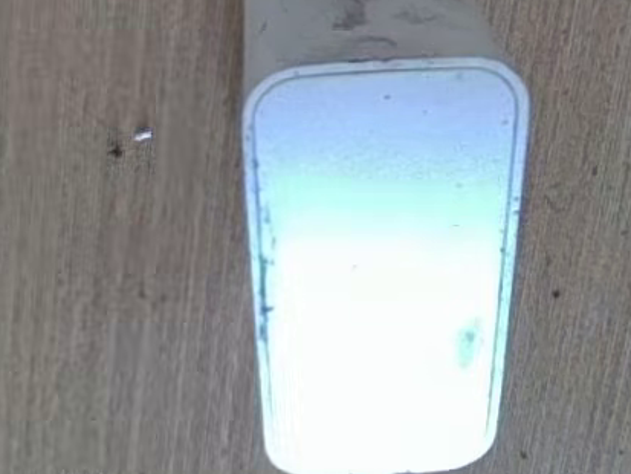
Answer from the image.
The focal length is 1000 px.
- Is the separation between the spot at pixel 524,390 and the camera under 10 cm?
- no
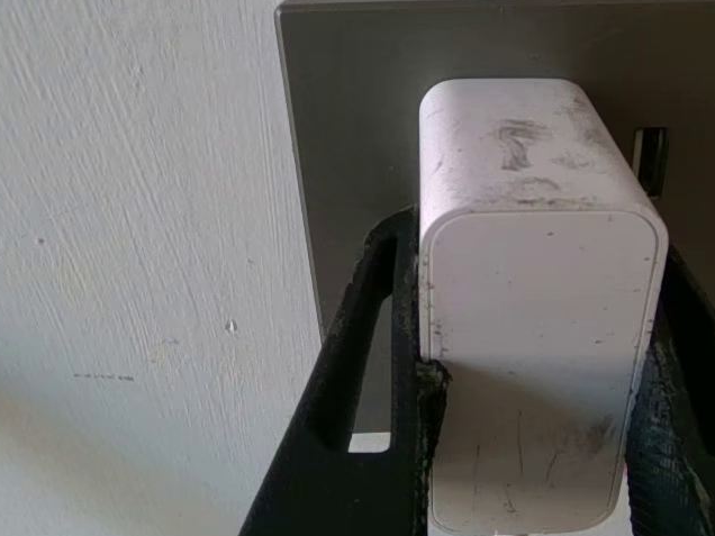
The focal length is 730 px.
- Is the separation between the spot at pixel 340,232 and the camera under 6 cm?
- no
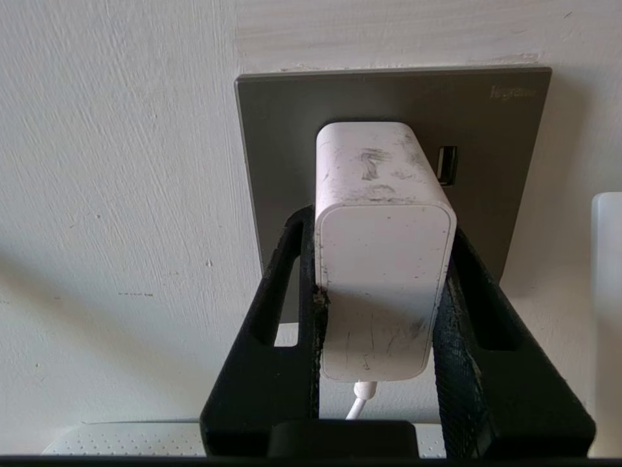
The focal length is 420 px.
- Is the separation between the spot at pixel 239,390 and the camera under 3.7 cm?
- no
